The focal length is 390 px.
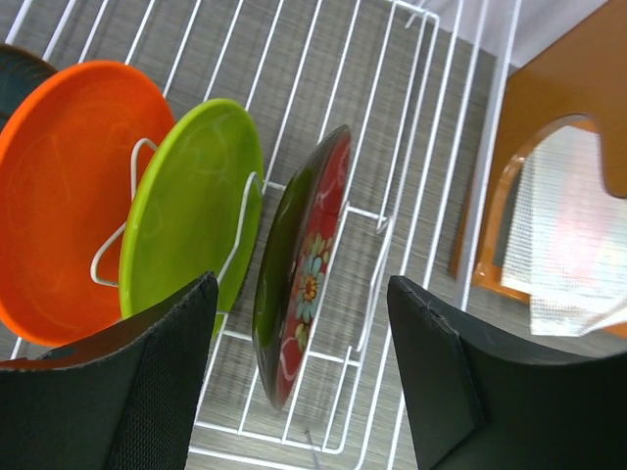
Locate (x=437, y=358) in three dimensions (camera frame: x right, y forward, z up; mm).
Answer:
(29, 91, -29)

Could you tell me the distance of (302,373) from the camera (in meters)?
0.285

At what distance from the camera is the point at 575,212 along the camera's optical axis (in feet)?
1.029

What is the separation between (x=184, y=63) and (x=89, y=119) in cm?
14.5

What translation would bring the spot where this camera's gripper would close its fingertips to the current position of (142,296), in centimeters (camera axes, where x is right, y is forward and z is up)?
(-6.9, 1.1, -0.7)

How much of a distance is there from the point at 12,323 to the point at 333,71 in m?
0.282

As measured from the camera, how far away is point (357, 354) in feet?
0.983

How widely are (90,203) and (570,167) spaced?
13.89 inches

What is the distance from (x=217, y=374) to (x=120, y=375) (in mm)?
225

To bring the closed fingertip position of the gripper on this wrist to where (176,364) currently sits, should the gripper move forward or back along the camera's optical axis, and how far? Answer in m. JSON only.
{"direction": "back", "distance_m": 0.051}

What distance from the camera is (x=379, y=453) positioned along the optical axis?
0.293 metres

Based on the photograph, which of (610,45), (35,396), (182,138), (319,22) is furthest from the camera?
(319,22)

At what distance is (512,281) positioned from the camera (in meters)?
0.298

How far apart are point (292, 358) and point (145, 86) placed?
16.4cm

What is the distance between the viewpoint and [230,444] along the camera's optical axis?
27.4 centimetres

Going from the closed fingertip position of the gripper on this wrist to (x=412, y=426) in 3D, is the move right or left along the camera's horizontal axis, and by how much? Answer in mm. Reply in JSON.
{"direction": "right", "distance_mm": 32}

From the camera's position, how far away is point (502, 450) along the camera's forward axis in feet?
0.220

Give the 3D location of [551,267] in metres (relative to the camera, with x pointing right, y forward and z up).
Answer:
(0.188, 0.303, -0.024)

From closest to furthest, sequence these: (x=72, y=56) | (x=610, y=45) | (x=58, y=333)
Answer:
(x=58, y=333) < (x=610, y=45) < (x=72, y=56)

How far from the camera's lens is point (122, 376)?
6.9 centimetres

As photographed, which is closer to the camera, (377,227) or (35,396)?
(35,396)

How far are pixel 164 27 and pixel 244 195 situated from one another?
0.186 metres

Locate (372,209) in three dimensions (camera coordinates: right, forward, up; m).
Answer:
(0.048, 0.317, 0.023)

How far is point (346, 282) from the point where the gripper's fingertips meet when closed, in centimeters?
16.0

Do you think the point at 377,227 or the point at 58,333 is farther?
the point at 377,227

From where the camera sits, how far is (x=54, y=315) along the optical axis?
0.183m

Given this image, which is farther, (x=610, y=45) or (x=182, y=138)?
(x=610, y=45)
